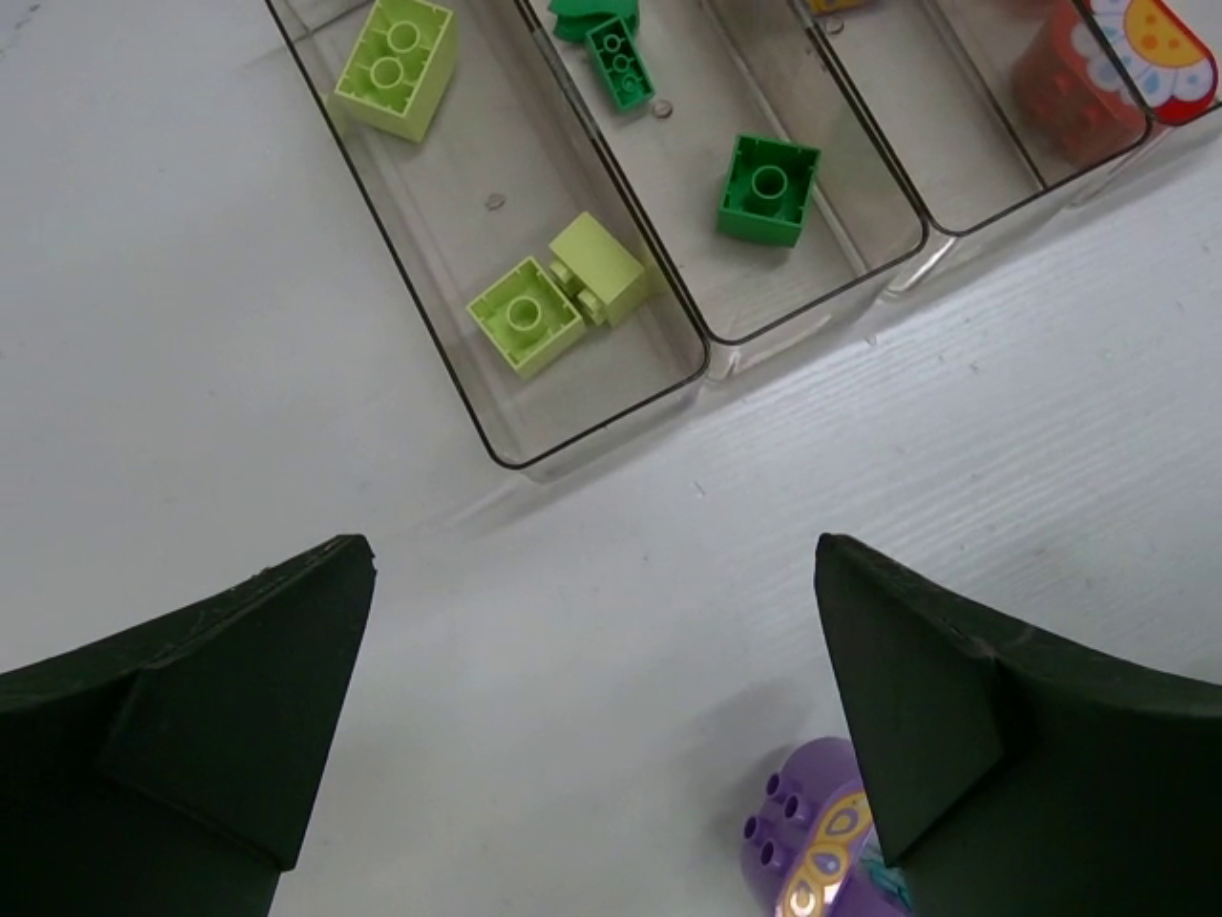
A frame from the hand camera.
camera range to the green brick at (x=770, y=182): 11 in
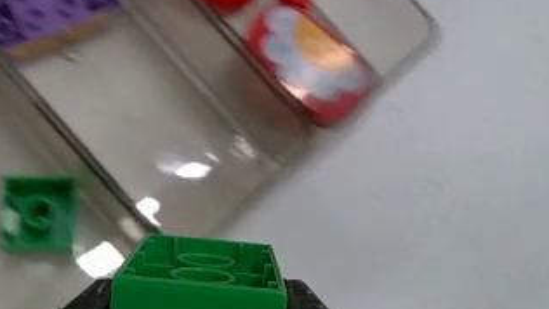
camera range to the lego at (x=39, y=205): 12 in
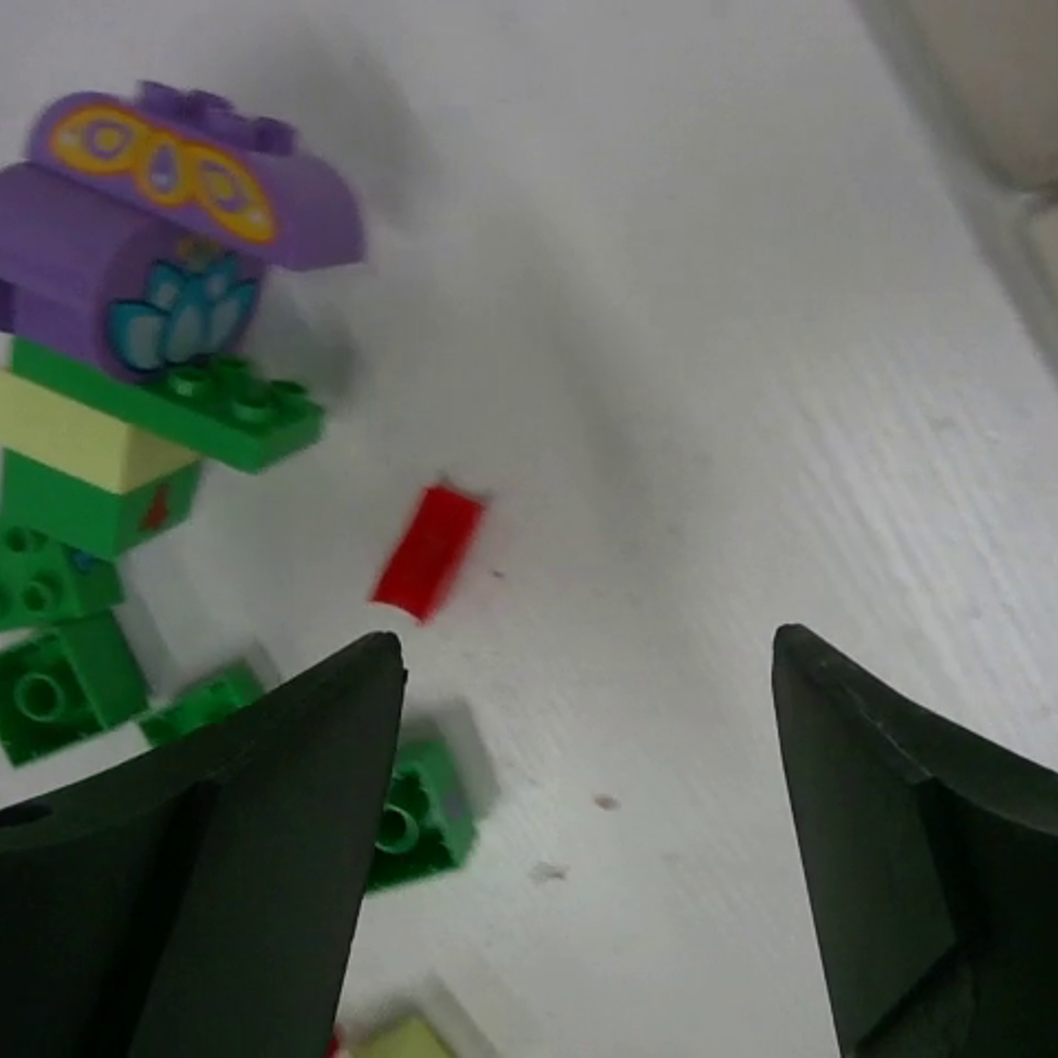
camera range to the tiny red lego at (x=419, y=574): 9 in
